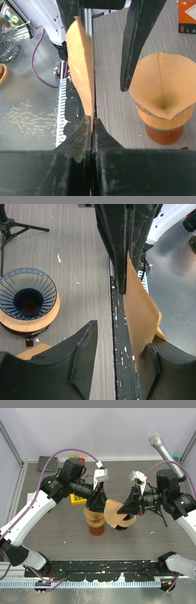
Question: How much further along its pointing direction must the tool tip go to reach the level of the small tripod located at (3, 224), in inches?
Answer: 12.2 inches

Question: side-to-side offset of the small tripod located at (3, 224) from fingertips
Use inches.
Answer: left: 10.3 inches

